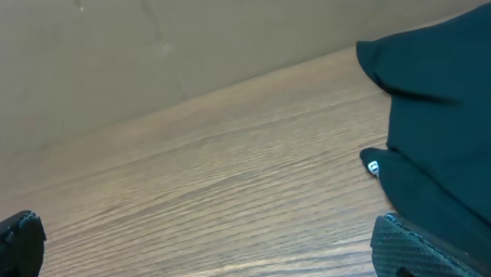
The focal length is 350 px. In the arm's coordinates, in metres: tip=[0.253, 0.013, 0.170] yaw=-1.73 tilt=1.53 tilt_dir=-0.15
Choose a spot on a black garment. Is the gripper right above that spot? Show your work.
Black garment: at (464, 71)
Where the gripper would land: below the picture
Offset right in the picture ≈ 0.248 m
Offset up in the picture ≈ 0.303 m
Picture right, in the arm's axes = (cos(yaw), sin(yaw)) = (cos(-1.73), sin(-1.73)) = (-0.159, -0.987)
Picture up, in the arm's axes = (-sin(yaw), cos(yaw)) = (0.987, -0.159)
Move = offset right · picture right + offset up · picture up = 0.248 · (-0.159, -0.987) + 0.303 · (0.987, -0.159) = (0.260, -0.293) m
Target = tip + move = (0.253, 0.013) + (0.260, -0.293) = (0.513, -0.280) m
Distance to move = √(0.260² + (-0.293)²) = 0.392 m
Lined up (within 0.02 m)? 0.392 ≥ 0.02, so no
